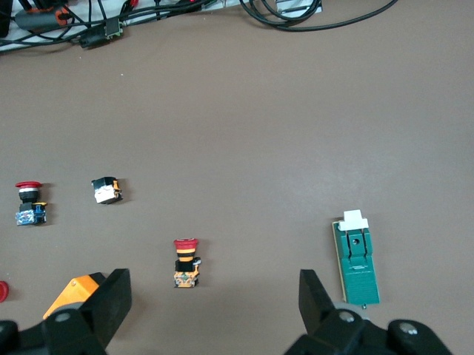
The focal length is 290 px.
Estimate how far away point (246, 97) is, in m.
0.501
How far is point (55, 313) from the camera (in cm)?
10.7
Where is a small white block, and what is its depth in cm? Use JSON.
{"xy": [352, 222], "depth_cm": 39.7}
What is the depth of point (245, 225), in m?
0.469
